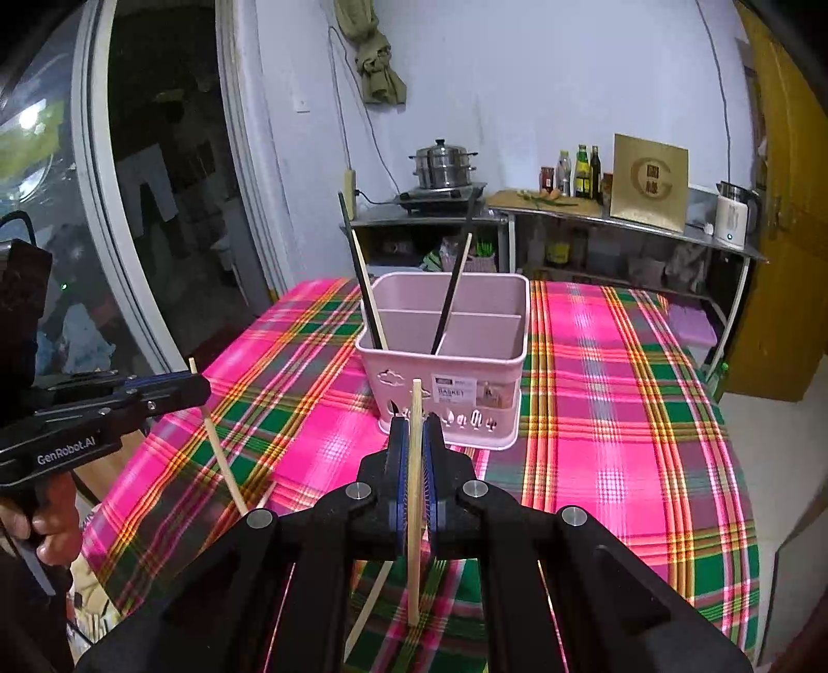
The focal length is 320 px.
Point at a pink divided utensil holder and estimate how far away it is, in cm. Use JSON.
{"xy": [475, 370], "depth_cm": 24.5}
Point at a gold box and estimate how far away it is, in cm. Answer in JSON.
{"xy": [651, 190], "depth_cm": 74.3}
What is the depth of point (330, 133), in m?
1.125
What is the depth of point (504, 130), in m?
1.207
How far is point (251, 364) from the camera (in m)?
0.470
